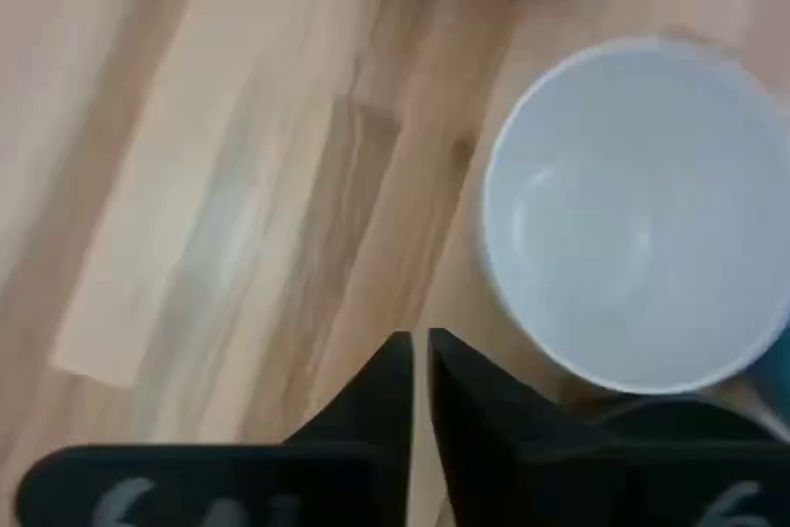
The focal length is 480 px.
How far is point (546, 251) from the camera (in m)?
0.26
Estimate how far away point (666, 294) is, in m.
0.24
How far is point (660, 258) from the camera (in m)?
0.25
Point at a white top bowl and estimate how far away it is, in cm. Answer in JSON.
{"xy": [650, 233], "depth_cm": 25.2}
